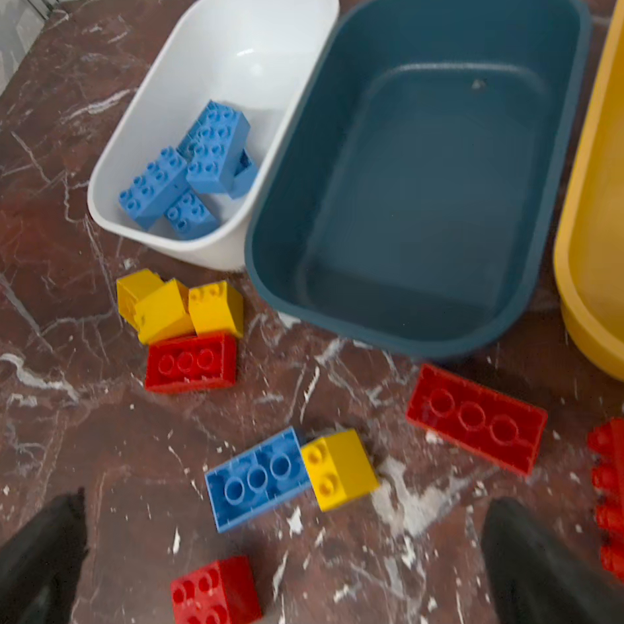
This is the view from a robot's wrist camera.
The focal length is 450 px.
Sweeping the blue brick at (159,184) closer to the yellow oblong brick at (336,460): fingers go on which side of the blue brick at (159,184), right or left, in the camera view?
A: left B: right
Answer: A
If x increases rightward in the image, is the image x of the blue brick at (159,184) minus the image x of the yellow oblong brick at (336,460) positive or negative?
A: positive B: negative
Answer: B
